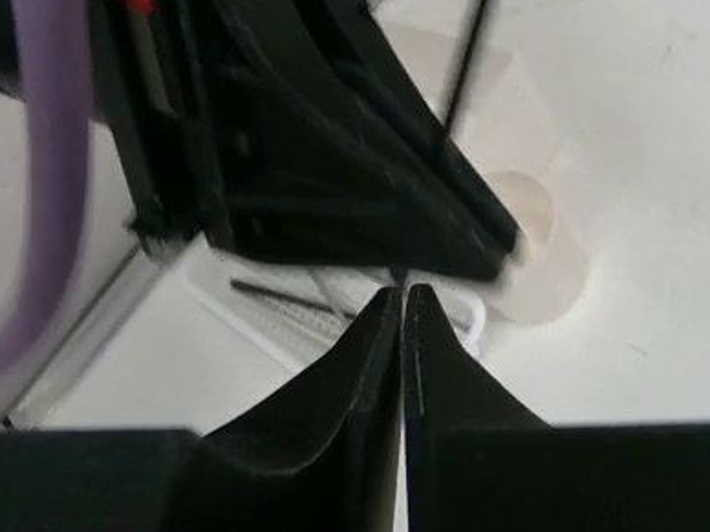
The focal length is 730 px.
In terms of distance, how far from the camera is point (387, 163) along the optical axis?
202mm

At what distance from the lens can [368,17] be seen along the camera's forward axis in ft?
0.675

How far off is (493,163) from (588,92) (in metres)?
0.125

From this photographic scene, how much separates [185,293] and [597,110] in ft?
1.236

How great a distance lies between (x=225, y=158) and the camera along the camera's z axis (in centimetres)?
20.6

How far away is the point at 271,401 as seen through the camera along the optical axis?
3.60 inches

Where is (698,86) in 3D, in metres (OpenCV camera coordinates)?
(0.242, -0.126, 0.480)

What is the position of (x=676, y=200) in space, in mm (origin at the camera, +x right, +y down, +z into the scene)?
(211, -43, 454)

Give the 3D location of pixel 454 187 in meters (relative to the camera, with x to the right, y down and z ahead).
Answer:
(0.030, -0.023, 0.212)

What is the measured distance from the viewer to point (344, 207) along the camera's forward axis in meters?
0.215

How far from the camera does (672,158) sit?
0.468 meters

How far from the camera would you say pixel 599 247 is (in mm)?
469

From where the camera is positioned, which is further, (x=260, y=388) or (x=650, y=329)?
(x=260, y=388)

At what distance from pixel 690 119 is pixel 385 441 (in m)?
0.473

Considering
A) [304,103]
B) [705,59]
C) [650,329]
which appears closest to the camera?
[304,103]

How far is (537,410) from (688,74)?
26.2 cm

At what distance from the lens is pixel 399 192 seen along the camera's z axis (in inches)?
8.11

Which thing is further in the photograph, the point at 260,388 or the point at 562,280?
the point at 260,388

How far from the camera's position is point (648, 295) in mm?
438

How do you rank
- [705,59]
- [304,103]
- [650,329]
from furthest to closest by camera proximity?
[705,59] > [650,329] > [304,103]

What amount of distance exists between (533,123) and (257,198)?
0.308 meters

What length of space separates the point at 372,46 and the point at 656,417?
12.01 inches

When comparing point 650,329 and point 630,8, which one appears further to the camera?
point 630,8
